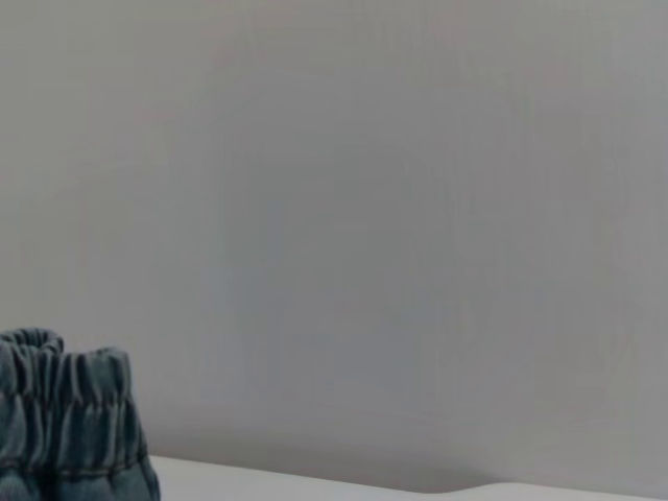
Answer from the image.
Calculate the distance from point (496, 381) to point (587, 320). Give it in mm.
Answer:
70 mm
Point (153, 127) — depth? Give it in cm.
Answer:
45.3 cm
